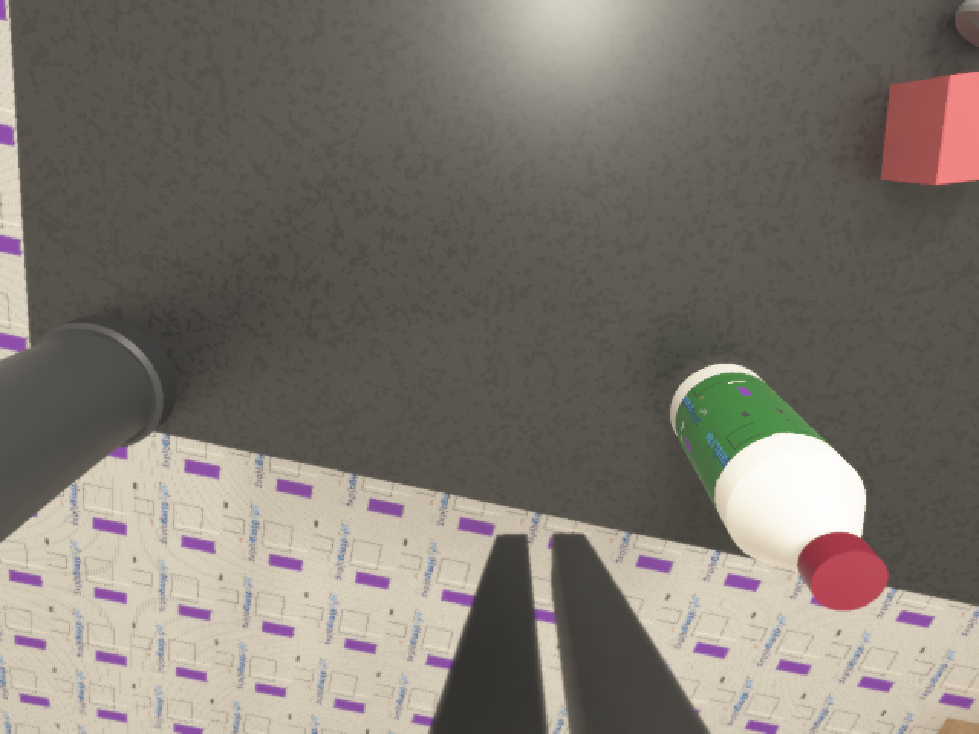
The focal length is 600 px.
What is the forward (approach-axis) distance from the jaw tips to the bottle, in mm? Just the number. 124
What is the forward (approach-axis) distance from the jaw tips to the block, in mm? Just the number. 210
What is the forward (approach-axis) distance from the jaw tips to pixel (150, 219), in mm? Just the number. 272
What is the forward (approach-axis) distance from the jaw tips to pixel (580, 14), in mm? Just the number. 264
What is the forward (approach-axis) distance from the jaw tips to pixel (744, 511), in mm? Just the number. 127
